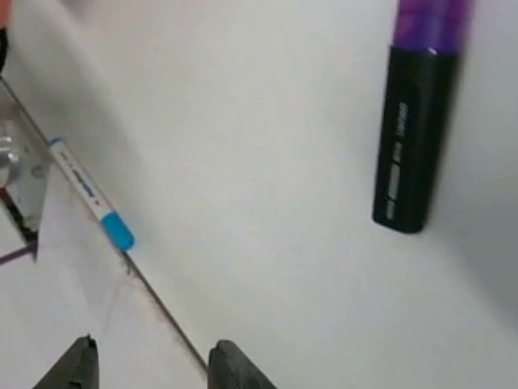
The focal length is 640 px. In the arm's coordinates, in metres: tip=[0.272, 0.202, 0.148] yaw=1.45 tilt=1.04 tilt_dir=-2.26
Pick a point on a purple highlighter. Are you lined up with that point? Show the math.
Purple highlighter: at (436, 0)
Where the gripper would land if lowered vertically: (512, 225)
Error right in the picture ~ -0.035 m
Error up in the picture ~ 0.077 m
Picture right, in the arm's axes = (cos(yaw), sin(yaw)) = (cos(1.45), sin(1.45)) = (0.121, 0.993)
Picture up, in the arm's axes = (-sin(yaw), cos(yaw)) = (-0.993, 0.121)
Move = error right * picture right + error up * picture up = -0.035 * (0.121, 0.993) + 0.077 * (-0.993, 0.121) = (-0.081, -0.025) m
Target = tip + move = (0.272, 0.202) + (-0.081, -0.025) = (0.191, 0.177) m
Distance to move = sqrt((-0.081)**2 + (-0.025)**2) = 0.085 m
Lined up (within 0.02 m)? 0.085 >= 0.02, so no
